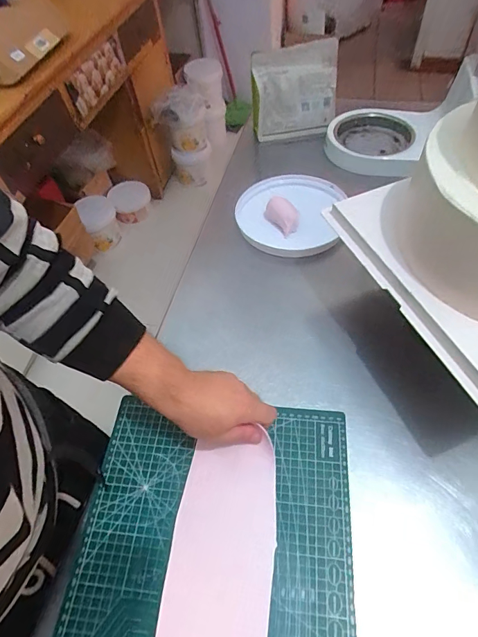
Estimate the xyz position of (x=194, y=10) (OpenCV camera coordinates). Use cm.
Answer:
(-17.7, -122.6, 154.3)

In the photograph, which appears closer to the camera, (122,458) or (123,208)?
(122,458)

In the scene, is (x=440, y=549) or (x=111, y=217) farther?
(x=111, y=217)

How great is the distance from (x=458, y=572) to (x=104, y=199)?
169.7cm

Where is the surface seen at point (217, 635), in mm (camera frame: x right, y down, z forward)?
(-21, 314, 385)

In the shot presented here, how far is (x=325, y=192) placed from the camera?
727 mm

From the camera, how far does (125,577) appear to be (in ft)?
1.360

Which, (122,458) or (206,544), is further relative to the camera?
(122,458)

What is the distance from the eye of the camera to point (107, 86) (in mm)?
1217

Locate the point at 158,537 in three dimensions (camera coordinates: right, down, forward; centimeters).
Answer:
(-9.0, 24.5, 43.4)

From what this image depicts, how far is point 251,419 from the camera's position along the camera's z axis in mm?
441

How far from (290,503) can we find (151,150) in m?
1.545

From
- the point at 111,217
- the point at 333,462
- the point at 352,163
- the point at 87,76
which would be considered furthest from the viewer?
the point at 111,217

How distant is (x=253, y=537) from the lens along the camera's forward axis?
1.383 ft

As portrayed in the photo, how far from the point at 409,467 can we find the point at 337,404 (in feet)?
0.358

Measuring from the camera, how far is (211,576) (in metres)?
0.411

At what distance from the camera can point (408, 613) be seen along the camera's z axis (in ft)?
1.295

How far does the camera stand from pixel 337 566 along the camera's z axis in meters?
0.409

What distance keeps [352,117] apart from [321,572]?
0.842m

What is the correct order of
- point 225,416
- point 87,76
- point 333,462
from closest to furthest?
point 225,416 → point 333,462 → point 87,76

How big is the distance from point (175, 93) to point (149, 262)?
688 millimetres

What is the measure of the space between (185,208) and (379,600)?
157.8 cm

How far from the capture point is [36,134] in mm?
1044
